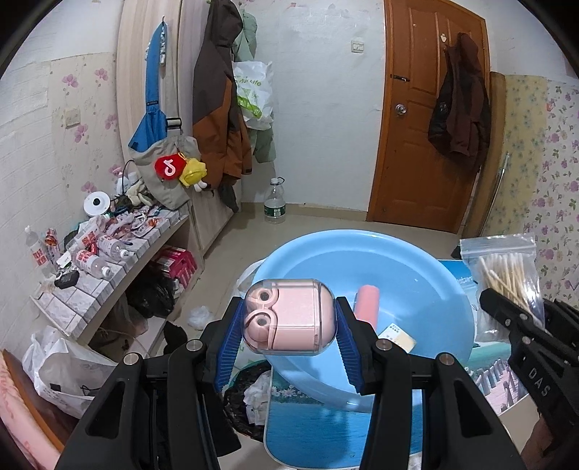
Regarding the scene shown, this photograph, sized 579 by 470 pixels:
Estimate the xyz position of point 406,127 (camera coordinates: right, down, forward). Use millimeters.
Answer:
(824, -829, 1246)

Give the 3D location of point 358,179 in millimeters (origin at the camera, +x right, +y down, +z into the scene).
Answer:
(522, -488, 1556)

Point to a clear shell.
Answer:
[288, 318]

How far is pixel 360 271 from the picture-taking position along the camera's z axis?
1.091 ft

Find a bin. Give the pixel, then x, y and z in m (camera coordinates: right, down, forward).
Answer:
(249,401), at (-0.109, 0.438, 0.504)

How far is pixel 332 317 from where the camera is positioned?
0.105m

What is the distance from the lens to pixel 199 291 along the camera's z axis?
1084 mm

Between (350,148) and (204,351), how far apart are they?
63.26 inches

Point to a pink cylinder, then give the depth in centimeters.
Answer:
[366,301], 29.9 centimeters

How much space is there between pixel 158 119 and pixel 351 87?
1.191 meters

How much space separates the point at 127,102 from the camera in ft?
2.324

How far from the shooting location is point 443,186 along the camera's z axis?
1424mm

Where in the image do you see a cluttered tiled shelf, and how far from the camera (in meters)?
(108, 253), 0.568 meters

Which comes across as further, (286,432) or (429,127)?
(429,127)

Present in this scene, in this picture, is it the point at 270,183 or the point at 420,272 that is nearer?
the point at 420,272

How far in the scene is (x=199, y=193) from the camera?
105.5 centimetres

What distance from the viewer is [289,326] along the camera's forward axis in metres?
0.099

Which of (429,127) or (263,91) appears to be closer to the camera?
(263,91)

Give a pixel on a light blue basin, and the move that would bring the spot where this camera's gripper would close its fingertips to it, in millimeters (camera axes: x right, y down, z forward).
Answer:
(427, 282), offset (197, 19, 139)

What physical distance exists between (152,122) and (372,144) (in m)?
1.364

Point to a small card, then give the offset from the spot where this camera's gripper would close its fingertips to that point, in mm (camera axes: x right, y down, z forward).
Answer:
[396,334], offset (142, 84, 121)

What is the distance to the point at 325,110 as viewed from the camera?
4.266 ft

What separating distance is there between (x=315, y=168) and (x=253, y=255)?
2.545 ft
